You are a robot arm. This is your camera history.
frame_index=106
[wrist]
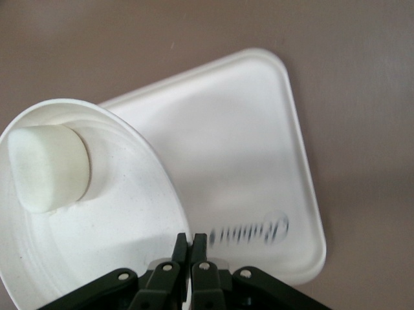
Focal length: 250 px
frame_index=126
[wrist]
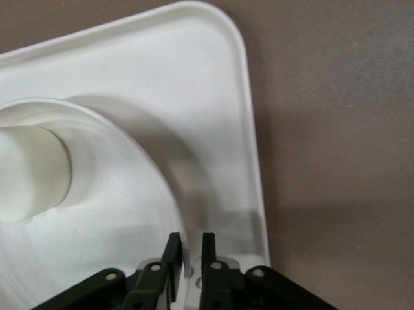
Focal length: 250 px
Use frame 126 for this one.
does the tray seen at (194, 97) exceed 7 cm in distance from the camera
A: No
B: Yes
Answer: B
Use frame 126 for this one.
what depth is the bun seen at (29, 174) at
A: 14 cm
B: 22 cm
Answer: A
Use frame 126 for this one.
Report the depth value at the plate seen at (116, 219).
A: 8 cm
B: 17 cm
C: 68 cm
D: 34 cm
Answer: B
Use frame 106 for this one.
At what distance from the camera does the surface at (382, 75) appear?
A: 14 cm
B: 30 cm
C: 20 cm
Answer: C
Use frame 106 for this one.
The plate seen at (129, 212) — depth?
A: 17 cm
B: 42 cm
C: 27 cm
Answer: A
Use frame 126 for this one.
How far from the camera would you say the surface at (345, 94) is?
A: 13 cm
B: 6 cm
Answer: A
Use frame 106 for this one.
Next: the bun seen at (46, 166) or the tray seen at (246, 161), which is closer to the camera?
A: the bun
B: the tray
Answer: A
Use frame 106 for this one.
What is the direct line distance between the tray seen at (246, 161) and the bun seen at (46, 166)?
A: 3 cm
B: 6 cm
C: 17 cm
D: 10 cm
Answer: C
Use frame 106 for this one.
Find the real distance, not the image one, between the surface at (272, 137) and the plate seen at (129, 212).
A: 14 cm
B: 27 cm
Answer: A
